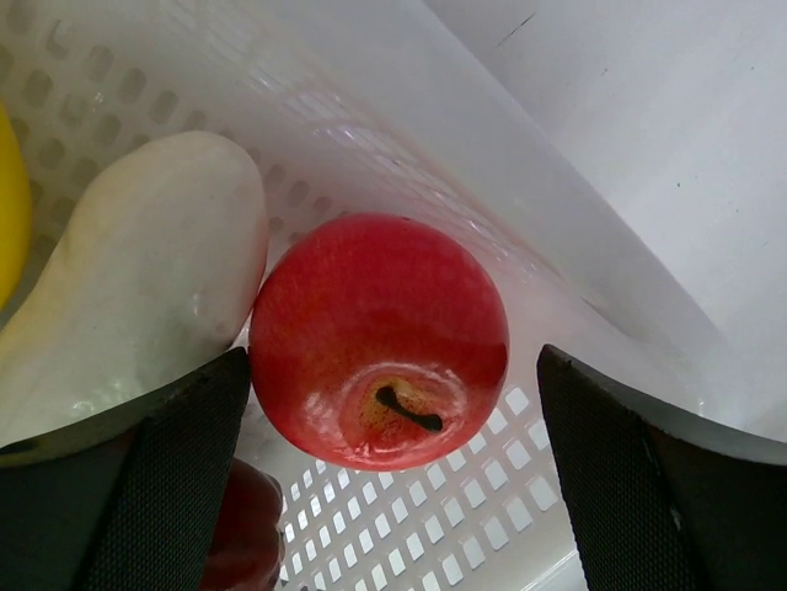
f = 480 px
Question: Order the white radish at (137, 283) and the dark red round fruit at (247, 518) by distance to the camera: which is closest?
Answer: the white radish

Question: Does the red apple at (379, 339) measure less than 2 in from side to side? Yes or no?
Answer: no

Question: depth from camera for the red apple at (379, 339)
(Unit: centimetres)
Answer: 12.6 cm

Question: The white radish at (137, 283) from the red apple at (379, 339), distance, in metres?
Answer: 0.063 m

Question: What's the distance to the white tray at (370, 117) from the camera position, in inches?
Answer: 6.4 in

